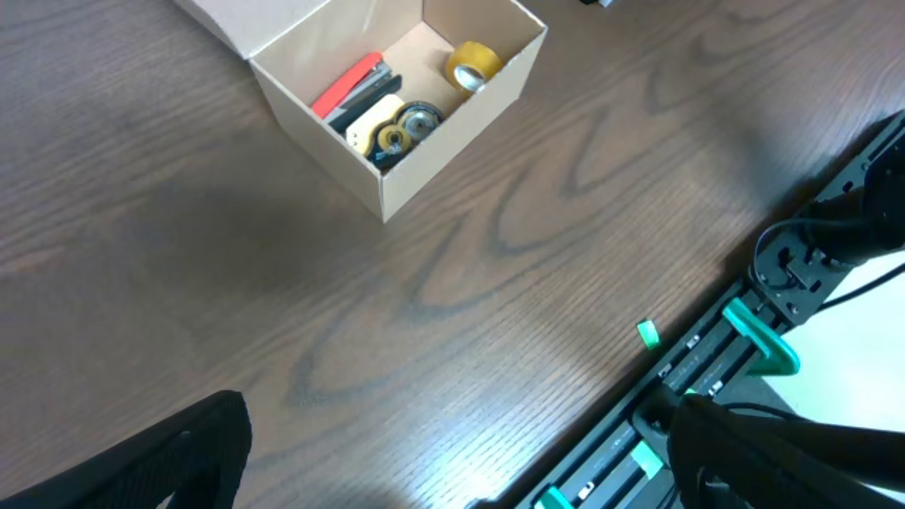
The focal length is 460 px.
The gripper should point straight at the yellow tape roll at [473, 64]. How far must it move in each in-plane direction?
A: right 15 mm, up 45 mm B: right 15 mm, down 45 mm
Answer:
A
How far must you still advance to be level with the yellow tape roll at [473, 64]?
A: 556 mm B: 374 mm C: 170 mm D: 252 mm
Answer:
B
